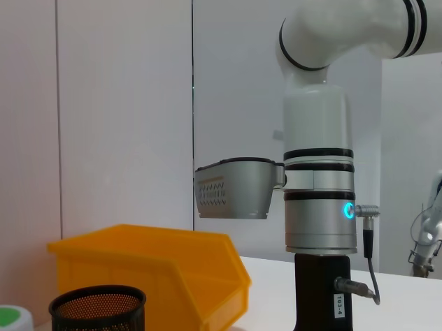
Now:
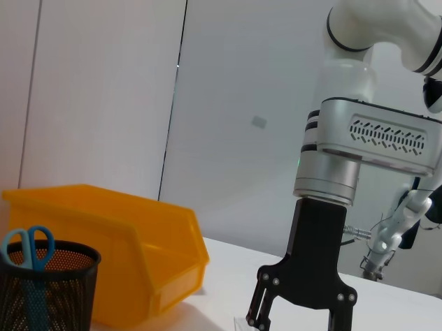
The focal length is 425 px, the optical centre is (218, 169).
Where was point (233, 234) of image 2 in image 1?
[272, 249]
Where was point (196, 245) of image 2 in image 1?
[235, 269]
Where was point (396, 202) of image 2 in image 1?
[435, 190]
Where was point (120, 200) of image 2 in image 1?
[156, 235]
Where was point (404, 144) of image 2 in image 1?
moved
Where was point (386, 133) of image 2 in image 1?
moved
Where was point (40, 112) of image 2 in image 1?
[71, 163]
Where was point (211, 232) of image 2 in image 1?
[250, 251]
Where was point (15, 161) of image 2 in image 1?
[54, 213]
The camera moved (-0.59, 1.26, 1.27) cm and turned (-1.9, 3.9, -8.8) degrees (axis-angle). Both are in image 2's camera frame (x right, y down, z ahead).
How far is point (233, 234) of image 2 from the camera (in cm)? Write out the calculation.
Same point in image 1: (272, 249)
Lens distortion: small
With the camera's turn undone = (272, 249) rotated by (1.9, -3.9, 8.8) degrees = (231, 239)
Shift in y = 239 − 234 = 5 px, too small to triangulate
Depth by eye ≈ 92.3 cm
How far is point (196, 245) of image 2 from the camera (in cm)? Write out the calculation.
Same point in image 1: (235, 269)
Lens distortion: small
With the camera's turn undone = (235, 269) rotated by (1.9, -3.9, 8.8) degrees = (192, 254)
Shift in y = 254 − 245 = 9 px, too small to triangulate
Depth by eye ≈ 54.7 cm
